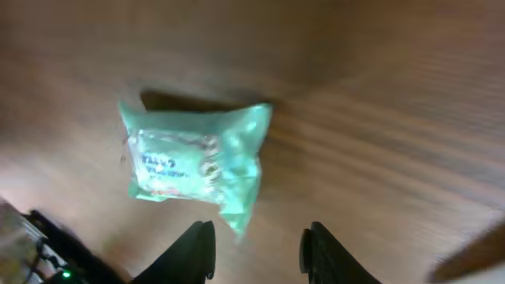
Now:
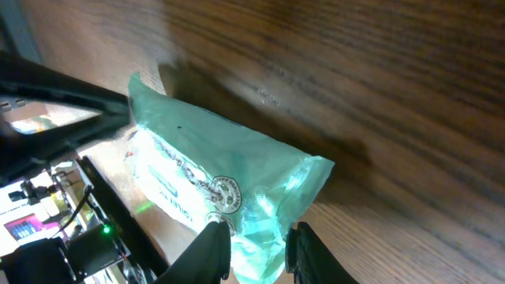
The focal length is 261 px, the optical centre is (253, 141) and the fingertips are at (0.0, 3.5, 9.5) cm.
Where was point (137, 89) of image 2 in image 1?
[128, 111]
